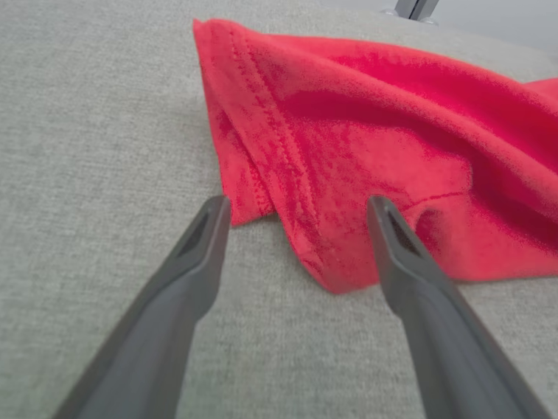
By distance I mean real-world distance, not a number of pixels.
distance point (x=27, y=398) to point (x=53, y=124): 10.4 cm
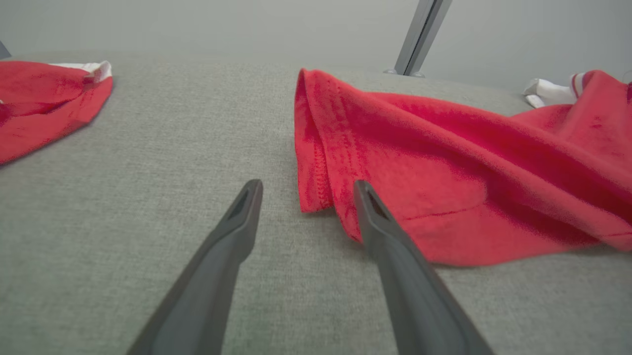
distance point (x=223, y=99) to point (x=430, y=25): 50.7 cm
